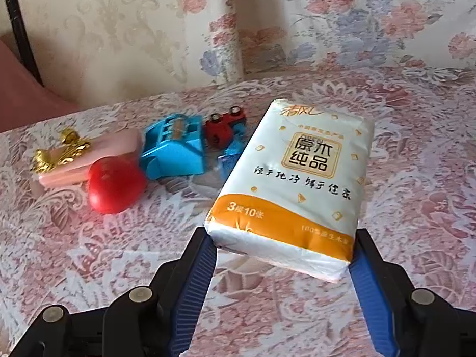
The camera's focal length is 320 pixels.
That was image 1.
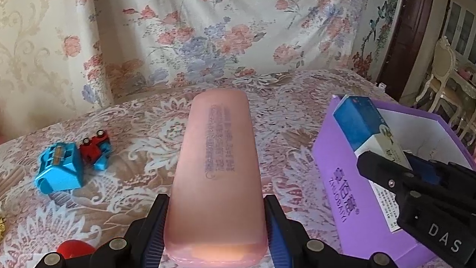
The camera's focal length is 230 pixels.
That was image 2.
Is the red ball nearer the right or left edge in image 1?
left

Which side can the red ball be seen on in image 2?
left

